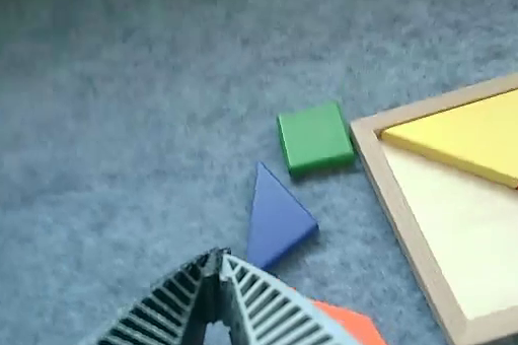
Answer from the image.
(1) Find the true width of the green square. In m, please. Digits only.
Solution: 0.034
